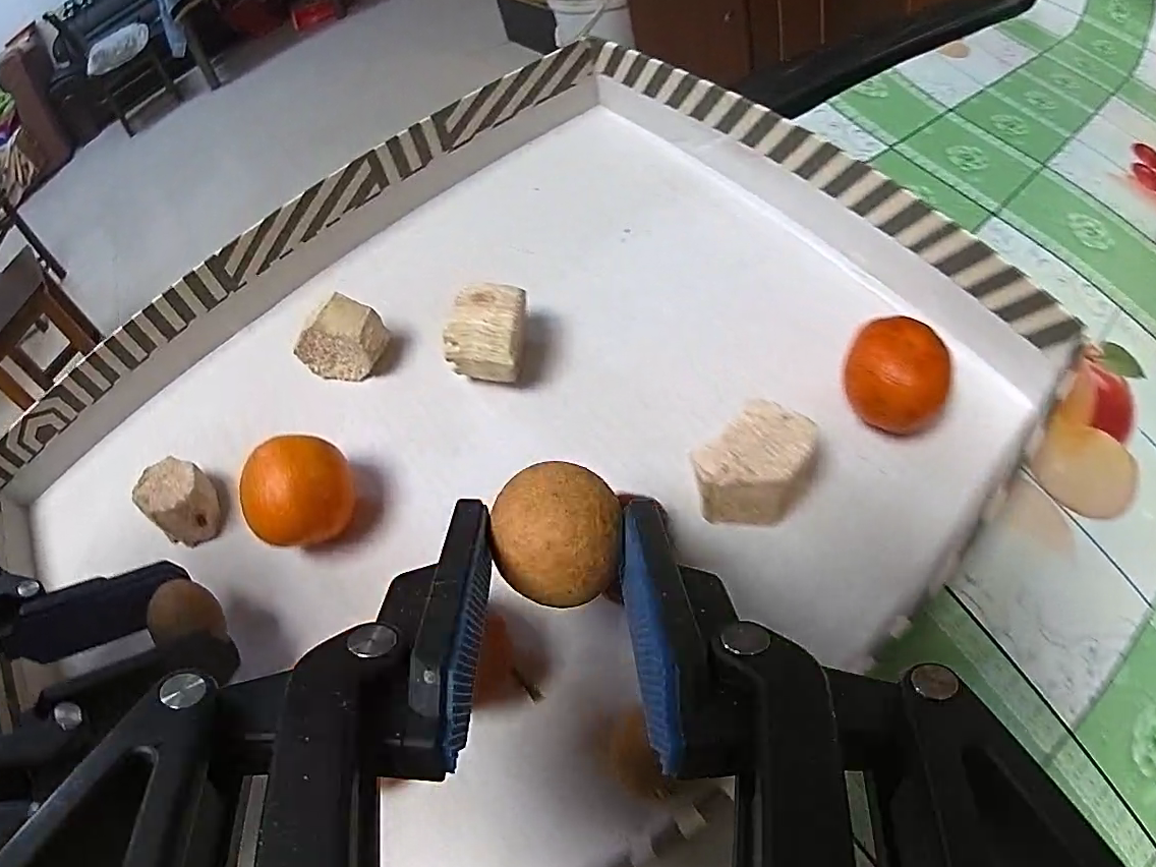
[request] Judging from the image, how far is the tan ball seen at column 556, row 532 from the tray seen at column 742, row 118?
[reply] 16.7 centimeters
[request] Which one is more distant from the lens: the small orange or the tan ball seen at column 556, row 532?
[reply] the small orange
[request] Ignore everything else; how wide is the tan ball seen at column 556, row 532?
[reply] 2.4 centimeters
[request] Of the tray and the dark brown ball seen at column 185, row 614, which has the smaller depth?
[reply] the dark brown ball
